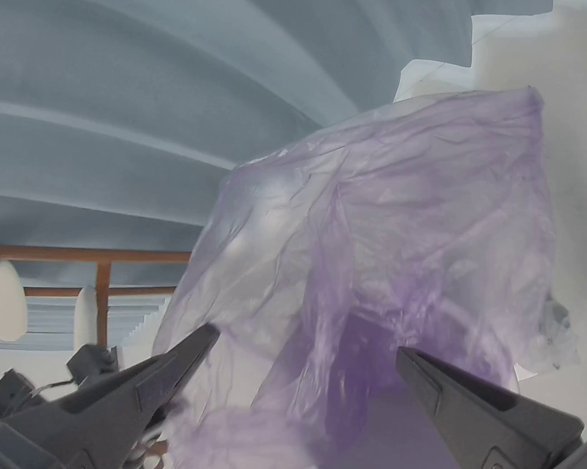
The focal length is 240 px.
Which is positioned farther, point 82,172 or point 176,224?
point 176,224

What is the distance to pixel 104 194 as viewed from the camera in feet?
1.130

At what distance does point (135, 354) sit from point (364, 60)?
7.039ft

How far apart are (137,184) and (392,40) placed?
0.516 m

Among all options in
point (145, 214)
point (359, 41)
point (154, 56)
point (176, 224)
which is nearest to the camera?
point (154, 56)

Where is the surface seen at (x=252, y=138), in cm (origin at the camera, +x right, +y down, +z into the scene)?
(-6.9, -16.4, 38.5)

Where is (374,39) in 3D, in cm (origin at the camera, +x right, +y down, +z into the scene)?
(12.7, -30.7, 29.8)

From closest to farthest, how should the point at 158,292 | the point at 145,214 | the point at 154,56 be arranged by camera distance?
1. the point at 154,56
2. the point at 145,214
3. the point at 158,292

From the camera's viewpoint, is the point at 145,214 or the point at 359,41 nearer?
the point at 359,41

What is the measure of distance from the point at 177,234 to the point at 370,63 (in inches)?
22.48

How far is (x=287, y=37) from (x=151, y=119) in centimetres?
20.3

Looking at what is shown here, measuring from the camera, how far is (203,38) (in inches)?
9.90

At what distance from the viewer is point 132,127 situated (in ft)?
0.848

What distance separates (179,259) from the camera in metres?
0.524

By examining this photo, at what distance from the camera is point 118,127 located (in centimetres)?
24.8

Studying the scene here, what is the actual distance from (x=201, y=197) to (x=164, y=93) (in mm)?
241

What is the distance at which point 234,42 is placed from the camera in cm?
24.7

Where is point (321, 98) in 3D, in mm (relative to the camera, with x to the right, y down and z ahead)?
(45, -216, 345)

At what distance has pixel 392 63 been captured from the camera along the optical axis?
349 millimetres

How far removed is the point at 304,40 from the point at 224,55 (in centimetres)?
13.2

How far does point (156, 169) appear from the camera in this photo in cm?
39.3

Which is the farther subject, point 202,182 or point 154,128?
point 202,182

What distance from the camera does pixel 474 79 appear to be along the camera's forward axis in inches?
12.20
